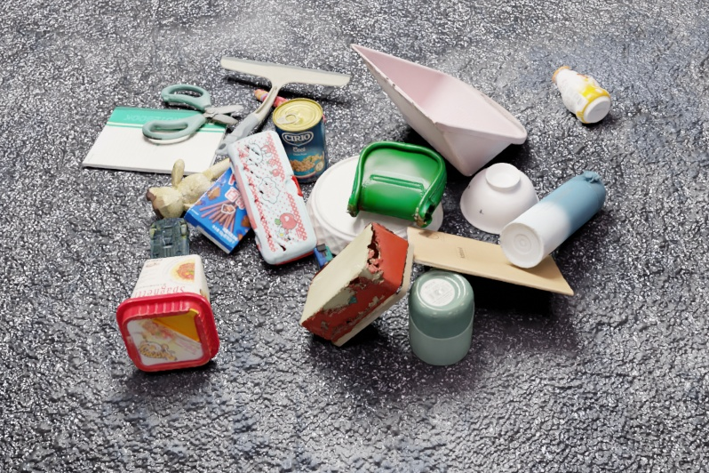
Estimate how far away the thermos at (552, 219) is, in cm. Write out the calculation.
Opposite edges: (505, 256), (603, 184)
Actual span across the view ≈ 16.7 cm
Span in the image = √((603 - 505)² + (256 - 184)²) = 122 px
Focal length ≈ 820 px
Distance = focal length × actual span / span in the image = 820 × 16.7 / 122 = 112.2 cm
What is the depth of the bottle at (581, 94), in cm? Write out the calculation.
Opposite edges: (555, 70), (604, 117)
Actual span across the view ≈ 11.0 cm
Span in the image = √((604 - 555)² + (117 - 70)²) = 68 px
Distance = focal length × actual span / span in the image = 820 × 11.0 / 68 = 132.6 cm
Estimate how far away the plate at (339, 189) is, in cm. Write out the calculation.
Opposite edges: (315, 234), (442, 205)
Actual span across the view ≈ 19.2 cm
Span in the image = √((442 - 315)² + (234 - 205)²) = 130 px
Distance = focal length × actual span / span in the image = 820 × 19.2 / 130 = 121.1 cm
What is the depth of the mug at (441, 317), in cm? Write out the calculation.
Opposite edges: (441, 270), (441, 365)
Actual span across the view ≈ 12.1 cm
Span in the image = 365 - 270 = 95 px
Distance = focal length × actual span / span in the image = 820 × 12.1 / 95 = 104.4 cm
